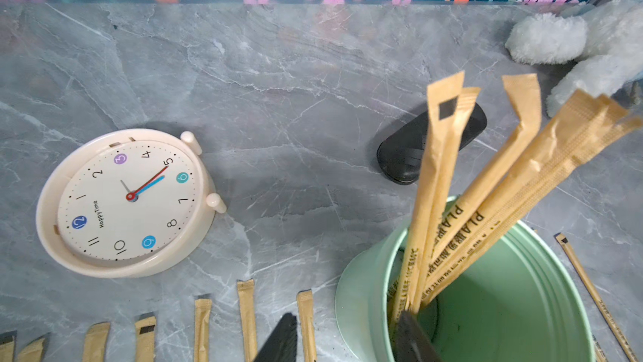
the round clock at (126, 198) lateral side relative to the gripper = left
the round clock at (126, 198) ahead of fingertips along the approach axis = 13.0 centimeters
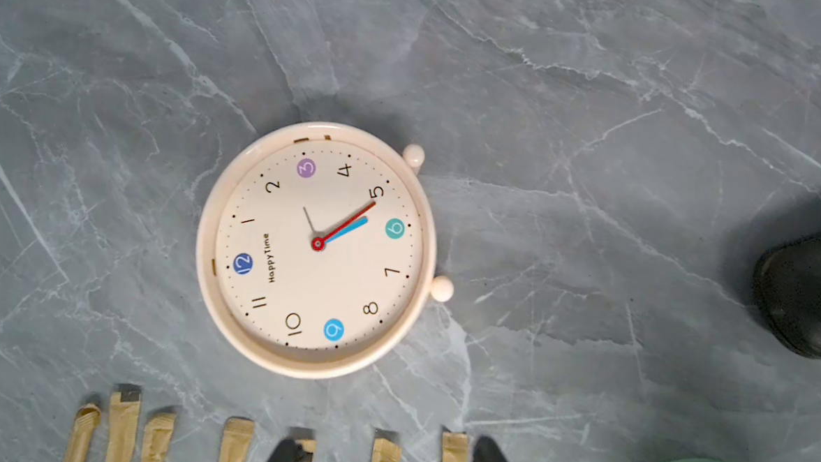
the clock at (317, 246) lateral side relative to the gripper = left
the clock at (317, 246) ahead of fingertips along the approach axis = 14.3 centimeters
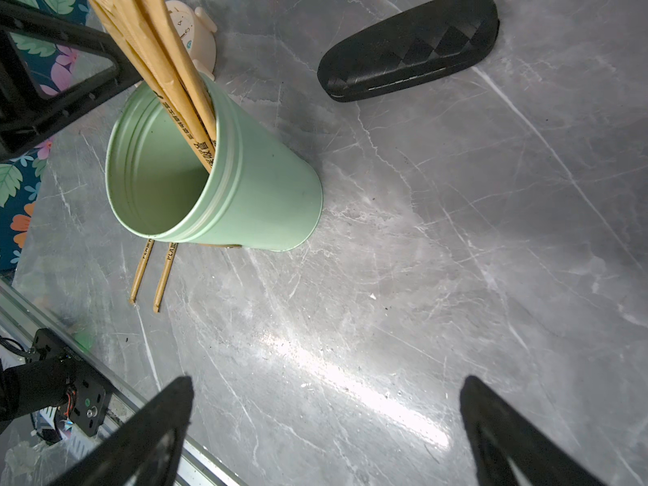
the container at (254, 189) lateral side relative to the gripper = left
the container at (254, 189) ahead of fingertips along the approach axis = 12.2 centimeters
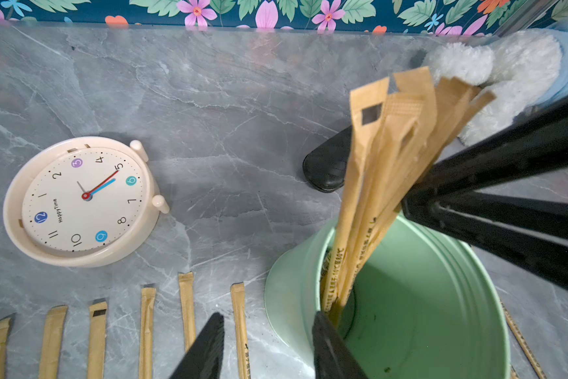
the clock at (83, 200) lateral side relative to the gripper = left
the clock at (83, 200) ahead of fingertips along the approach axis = 13.1 centimeters
